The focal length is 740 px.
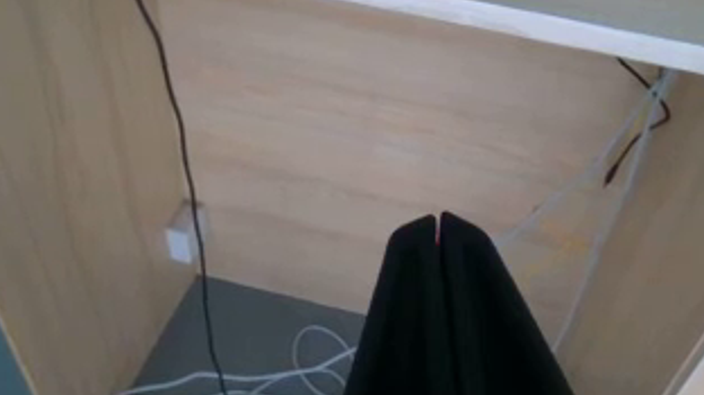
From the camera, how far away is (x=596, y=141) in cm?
110.9

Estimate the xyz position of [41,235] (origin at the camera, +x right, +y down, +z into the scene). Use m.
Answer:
(-0.385, 0.051, 0.951)

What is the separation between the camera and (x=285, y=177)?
51.71 inches

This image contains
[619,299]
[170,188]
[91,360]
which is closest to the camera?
[619,299]

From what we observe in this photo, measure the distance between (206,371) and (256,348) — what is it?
10.2 cm

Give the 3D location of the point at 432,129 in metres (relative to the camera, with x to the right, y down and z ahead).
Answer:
(0.130, -0.102, 1.175)

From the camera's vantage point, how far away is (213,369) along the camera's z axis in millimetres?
1384

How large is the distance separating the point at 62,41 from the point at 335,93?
0.41 metres

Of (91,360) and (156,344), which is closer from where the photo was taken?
(91,360)

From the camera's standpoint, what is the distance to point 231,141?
4.227ft

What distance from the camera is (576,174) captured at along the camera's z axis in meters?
1.16

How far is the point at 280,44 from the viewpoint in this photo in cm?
114.3

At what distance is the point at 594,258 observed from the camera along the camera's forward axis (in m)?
1.22

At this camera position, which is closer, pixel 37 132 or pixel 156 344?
pixel 37 132

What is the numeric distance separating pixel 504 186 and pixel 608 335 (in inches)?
12.13

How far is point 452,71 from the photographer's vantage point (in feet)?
3.60

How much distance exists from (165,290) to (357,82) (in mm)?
556

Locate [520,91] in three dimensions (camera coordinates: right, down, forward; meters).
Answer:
(0.249, -0.151, 1.091)

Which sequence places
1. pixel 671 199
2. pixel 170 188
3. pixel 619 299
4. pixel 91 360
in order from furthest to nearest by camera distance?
1. pixel 170 188
2. pixel 91 360
3. pixel 619 299
4. pixel 671 199

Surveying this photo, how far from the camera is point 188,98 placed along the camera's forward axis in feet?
4.10

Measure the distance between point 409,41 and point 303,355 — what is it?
2.113 ft

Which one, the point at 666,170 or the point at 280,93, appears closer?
the point at 666,170

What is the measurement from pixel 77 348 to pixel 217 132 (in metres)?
0.42
